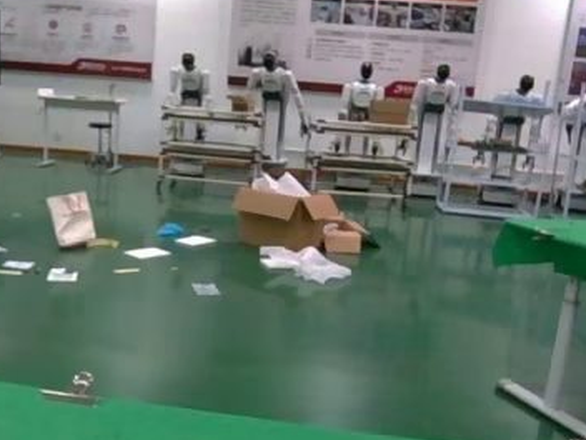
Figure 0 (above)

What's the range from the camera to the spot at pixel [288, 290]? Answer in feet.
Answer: 12.3 ft.
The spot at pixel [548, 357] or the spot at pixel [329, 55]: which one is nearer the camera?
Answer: The spot at pixel [548, 357].
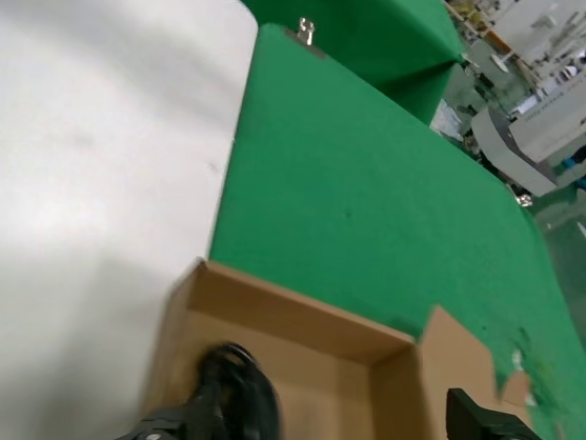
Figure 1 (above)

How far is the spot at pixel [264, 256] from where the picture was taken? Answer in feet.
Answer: 1.1 ft.
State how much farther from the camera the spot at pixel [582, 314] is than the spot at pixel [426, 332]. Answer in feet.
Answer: 7.8 ft.
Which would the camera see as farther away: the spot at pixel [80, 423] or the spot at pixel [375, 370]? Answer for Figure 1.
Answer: The spot at pixel [375, 370].
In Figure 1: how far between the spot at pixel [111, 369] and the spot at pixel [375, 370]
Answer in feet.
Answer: 0.7 ft.
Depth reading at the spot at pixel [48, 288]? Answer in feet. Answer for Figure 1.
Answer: 0.8 ft.
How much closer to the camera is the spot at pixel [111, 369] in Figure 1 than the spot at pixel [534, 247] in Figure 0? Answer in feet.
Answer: 6.0 ft.
